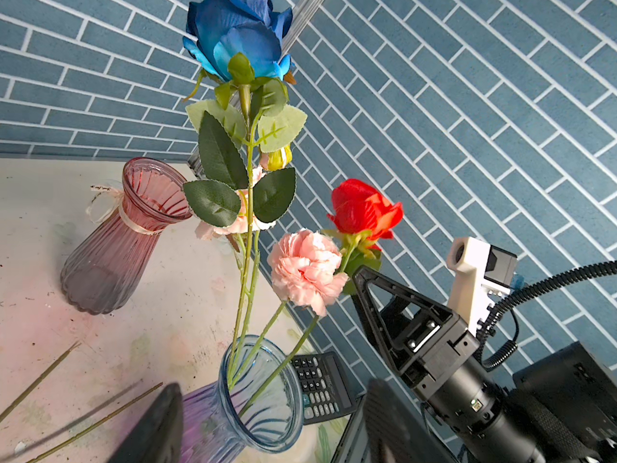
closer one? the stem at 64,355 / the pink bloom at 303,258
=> That would be the pink bloom.
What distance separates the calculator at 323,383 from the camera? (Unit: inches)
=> It's about 26.8 in away.
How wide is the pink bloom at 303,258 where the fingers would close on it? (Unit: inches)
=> I'd say 2.9 in.
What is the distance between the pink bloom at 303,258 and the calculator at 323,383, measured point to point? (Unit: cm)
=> It comes to 49.5 cm.
